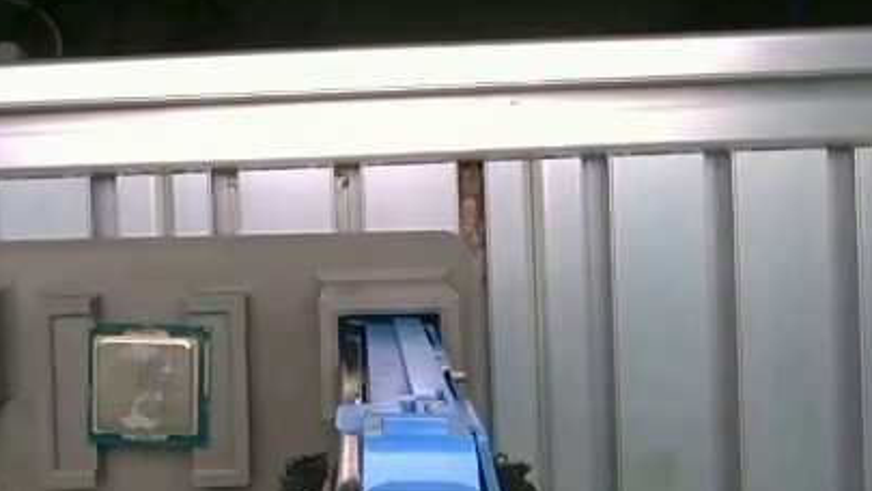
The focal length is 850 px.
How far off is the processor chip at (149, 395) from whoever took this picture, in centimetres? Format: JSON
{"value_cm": 25.8}
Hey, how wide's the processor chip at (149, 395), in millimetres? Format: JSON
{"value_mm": 35}
